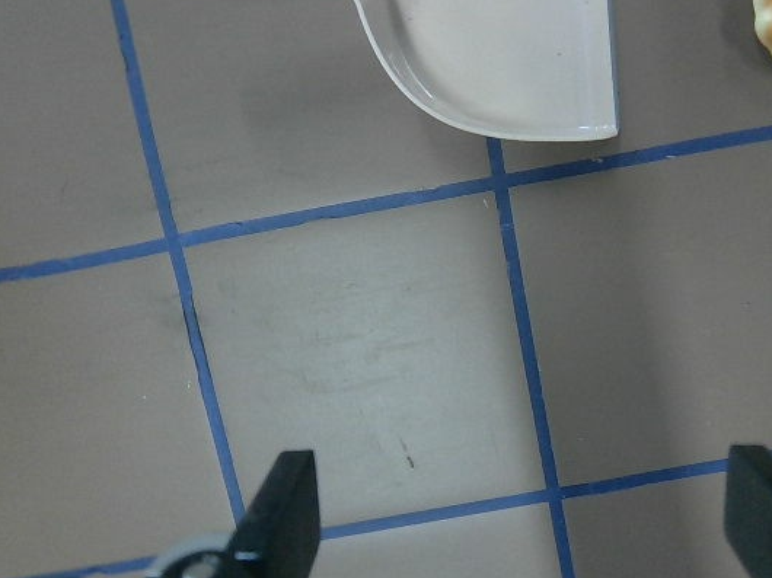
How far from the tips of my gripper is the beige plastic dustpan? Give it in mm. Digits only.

366

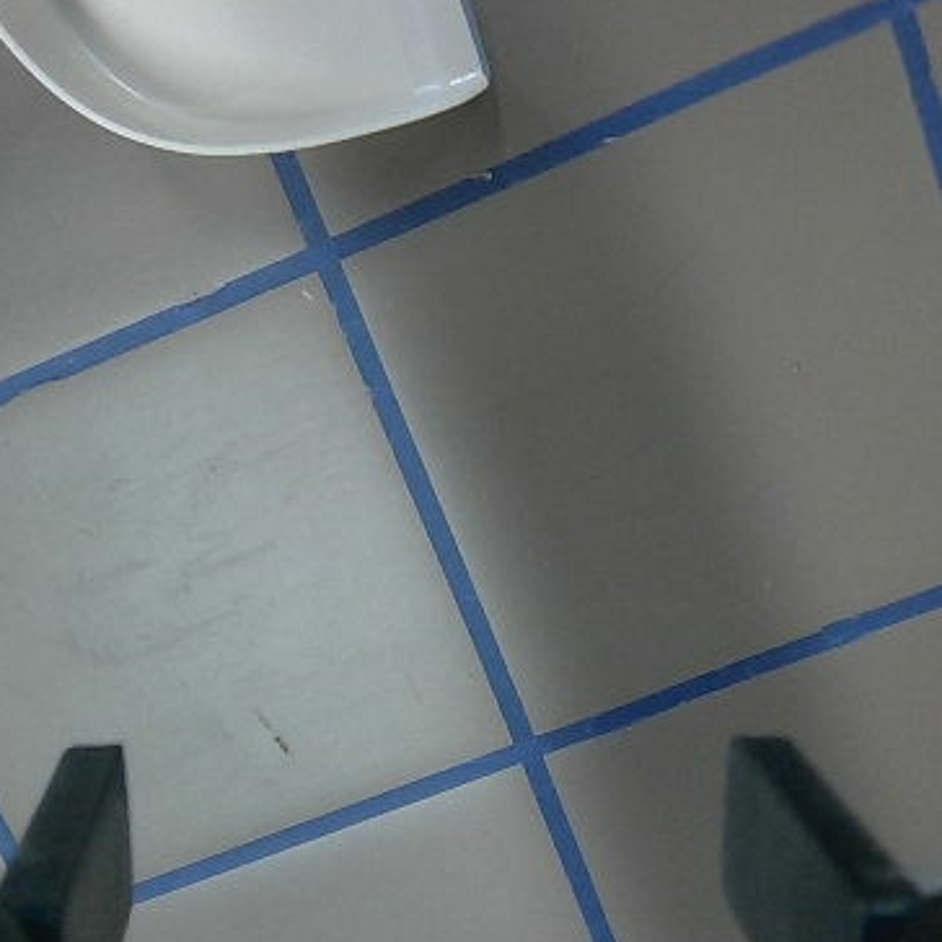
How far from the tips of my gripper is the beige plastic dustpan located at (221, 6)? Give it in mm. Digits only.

372

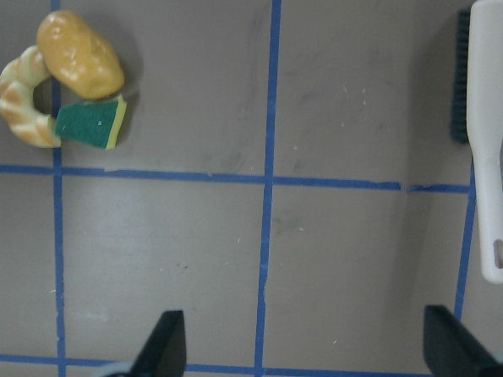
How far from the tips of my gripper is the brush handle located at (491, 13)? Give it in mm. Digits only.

368

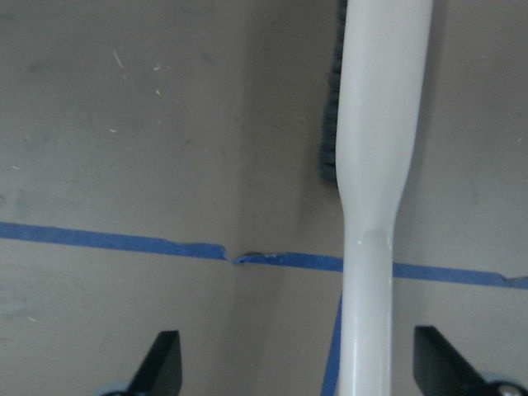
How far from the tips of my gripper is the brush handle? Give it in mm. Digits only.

142

